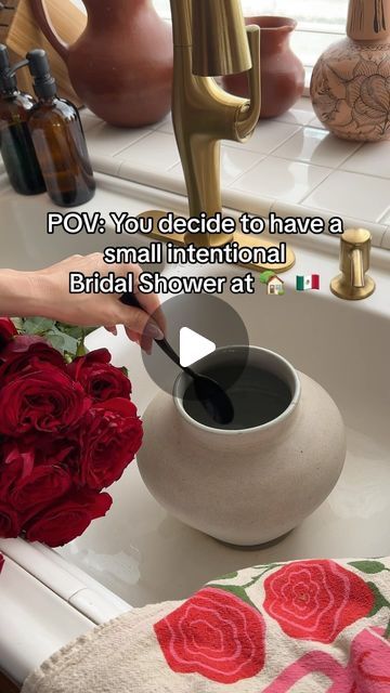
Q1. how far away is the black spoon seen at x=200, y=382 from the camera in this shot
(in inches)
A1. 40.0 in

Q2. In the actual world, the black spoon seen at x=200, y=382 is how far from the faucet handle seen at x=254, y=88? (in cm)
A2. 33.1 cm

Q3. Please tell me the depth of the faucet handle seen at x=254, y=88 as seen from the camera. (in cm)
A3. 110.4 cm

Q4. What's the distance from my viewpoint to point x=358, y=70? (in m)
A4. 1.232 m

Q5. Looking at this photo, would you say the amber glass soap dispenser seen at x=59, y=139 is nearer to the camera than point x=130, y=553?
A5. no

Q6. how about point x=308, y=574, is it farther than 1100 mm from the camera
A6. no

